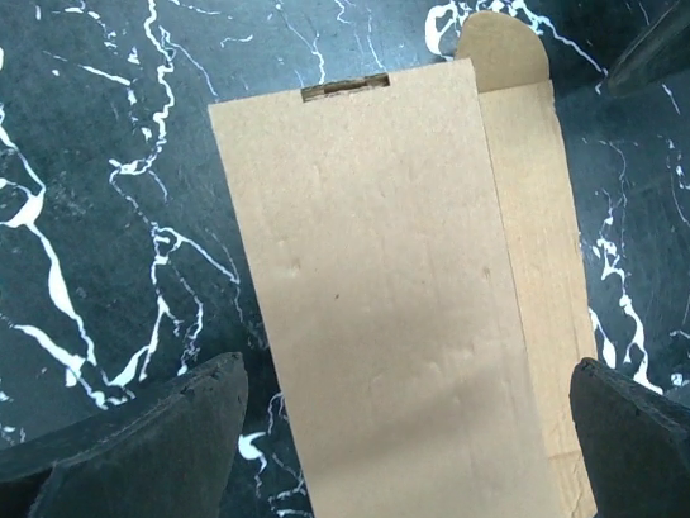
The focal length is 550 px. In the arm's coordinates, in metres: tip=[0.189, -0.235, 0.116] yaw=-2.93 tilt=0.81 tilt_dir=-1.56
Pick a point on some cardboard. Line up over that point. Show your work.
Cardboard: at (396, 171)
Spot straight below the gripper: (381, 342)
Offset right in the picture ≈ 0.006 m
Offset up in the picture ≈ 0.059 m
Picture right, in the arm's axes = (cos(yaw), sin(yaw)) = (cos(-2.93), sin(-2.93)) = (-0.978, -0.210)
Picture up, in the arm's axes = (-sin(yaw), cos(yaw)) = (0.210, -0.978)
Move = offset right × picture right + offset up × picture up = 0.006 × (-0.978, -0.210) + 0.059 × (0.210, -0.978) = (0.007, -0.059) m
Goal = tip + move = (0.189, -0.235) + (0.007, -0.059) = (0.196, -0.294) m
Distance to move = √(0.007² + (-0.059)²) = 0.059 m
Lined up before the move (within 0.02 m)? 0.059 ≥ 0.02, so no
